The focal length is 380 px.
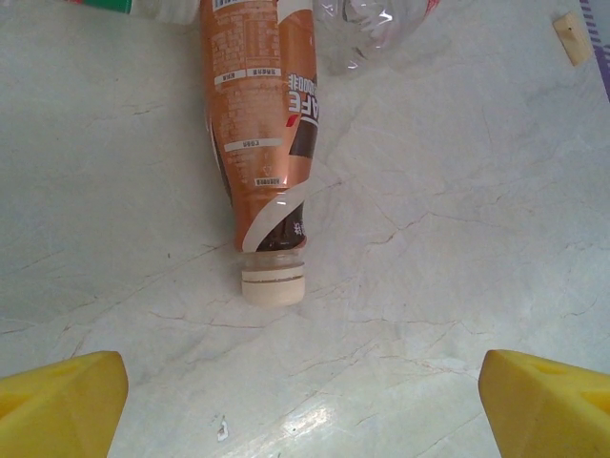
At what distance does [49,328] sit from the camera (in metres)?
0.159

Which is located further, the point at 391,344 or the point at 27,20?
the point at 391,344

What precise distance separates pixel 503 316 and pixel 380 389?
142 mm

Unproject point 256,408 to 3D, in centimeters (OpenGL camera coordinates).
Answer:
(-2.3, -9.4, -19.7)

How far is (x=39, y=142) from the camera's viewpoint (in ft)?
0.554

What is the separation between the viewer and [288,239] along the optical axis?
0.181 metres

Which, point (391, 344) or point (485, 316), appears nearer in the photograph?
point (391, 344)

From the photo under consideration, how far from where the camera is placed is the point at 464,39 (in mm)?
352

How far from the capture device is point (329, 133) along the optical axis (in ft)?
0.828

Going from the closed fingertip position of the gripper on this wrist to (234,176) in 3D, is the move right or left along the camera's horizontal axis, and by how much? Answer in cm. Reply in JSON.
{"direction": "left", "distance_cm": 3.1}

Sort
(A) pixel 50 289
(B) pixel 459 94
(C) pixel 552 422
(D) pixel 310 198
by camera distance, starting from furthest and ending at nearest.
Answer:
(B) pixel 459 94
(D) pixel 310 198
(A) pixel 50 289
(C) pixel 552 422

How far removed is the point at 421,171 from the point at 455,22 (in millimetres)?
169

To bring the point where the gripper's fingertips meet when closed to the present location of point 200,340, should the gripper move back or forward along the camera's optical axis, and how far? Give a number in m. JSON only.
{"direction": "forward", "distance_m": 0.096}

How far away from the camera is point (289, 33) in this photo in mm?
171

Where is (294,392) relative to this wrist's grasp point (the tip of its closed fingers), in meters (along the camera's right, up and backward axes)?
(-0.003, -0.056, -0.116)

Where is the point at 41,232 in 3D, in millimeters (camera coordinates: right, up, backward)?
(-114, -1, -164)

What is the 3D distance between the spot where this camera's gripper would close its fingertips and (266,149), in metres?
0.108

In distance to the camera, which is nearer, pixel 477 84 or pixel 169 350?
pixel 169 350

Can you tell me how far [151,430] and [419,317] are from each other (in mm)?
182

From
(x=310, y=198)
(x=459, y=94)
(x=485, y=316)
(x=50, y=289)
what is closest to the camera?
(x=50, y=289)

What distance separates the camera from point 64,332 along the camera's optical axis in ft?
0.529

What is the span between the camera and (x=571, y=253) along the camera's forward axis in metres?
0.382

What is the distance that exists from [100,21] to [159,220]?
0.354 ft

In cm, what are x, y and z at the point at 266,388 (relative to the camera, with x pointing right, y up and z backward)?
(-1.8, -8.6, -20.1)

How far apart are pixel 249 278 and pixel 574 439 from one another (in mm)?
141

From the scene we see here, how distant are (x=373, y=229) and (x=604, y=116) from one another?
43.7 cm

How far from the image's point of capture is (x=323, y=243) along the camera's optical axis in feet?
0.771
